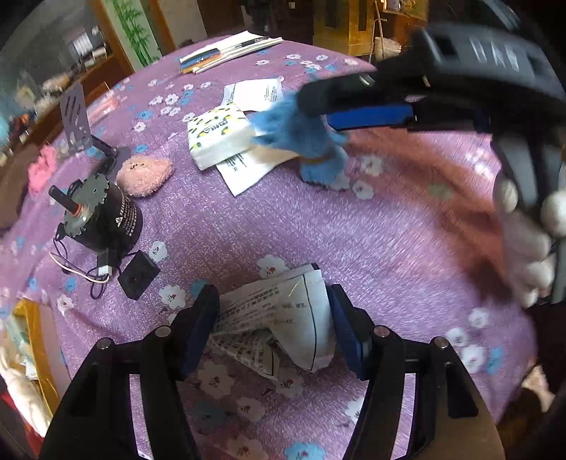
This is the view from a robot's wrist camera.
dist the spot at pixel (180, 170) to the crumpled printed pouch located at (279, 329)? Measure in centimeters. Approximately 16.4 cm
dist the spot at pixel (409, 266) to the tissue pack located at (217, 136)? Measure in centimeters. Approximately 16.9 cm
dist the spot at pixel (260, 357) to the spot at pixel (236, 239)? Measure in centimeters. Approximately 8.0 cm
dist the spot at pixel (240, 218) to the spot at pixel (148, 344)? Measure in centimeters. Approximately 10.8 cm
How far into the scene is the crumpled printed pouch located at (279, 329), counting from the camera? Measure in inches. Approximately 4.0 in
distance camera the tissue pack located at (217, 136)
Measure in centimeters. Approximately 15.5 cm
